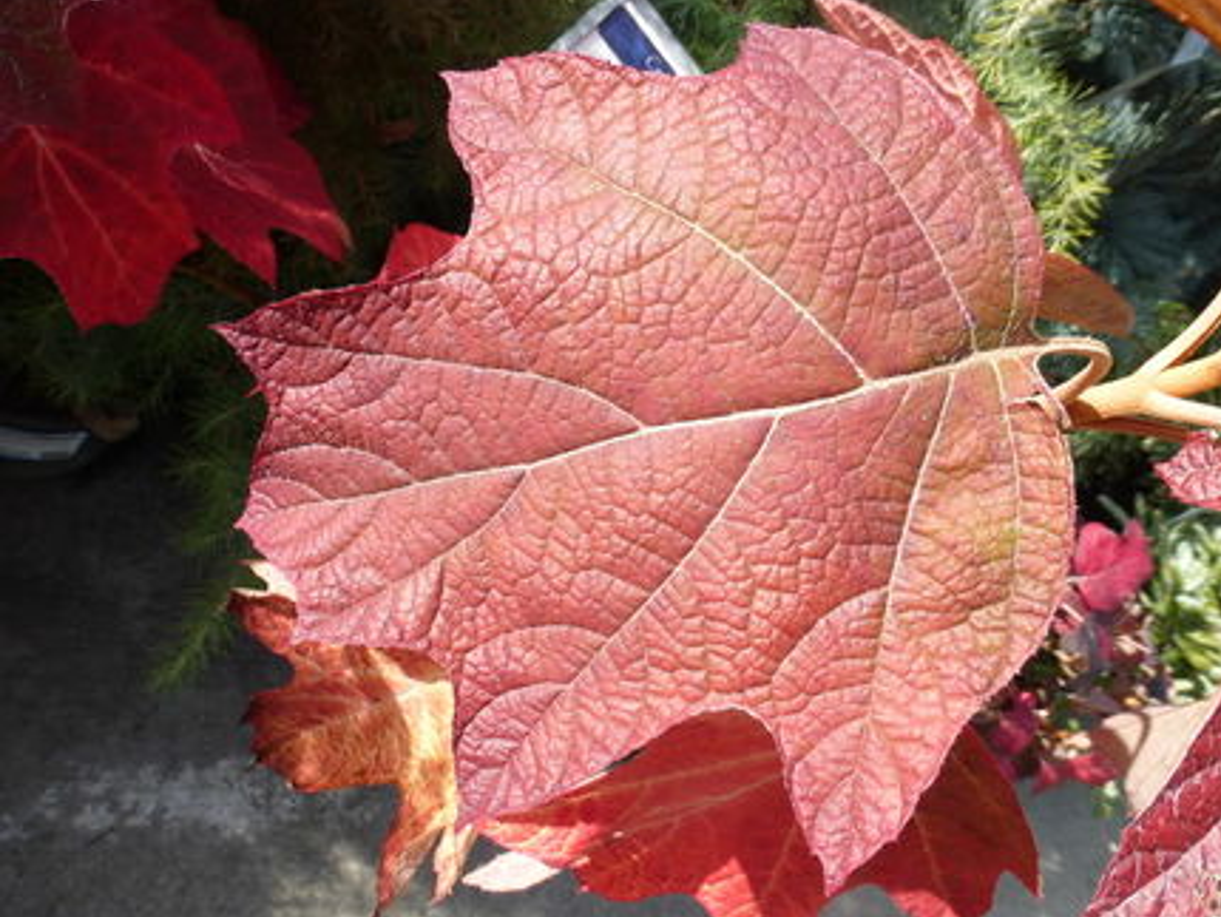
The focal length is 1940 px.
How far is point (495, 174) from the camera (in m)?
0.378
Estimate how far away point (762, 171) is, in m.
0.381
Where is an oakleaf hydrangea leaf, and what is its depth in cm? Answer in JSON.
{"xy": [688, 427], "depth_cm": 37.8}
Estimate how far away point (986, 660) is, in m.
0.374
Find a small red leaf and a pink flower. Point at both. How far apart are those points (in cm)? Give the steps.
Small red leaf: pixel (362, 736), depth ≈ 50.7 cm
Pink flower: pixel (1111, 566), depth ≈ 73.0 cm
Difference in the image plane ≈ 24.7 cm
Depth difference = 73.0 - 50.7 = 22.3 cm
Straight-line distance = sqrt(difference in the image plane^2 + depth difference^2) = sqrt(24.7^2 + 22.3^2) = 33.3 cm
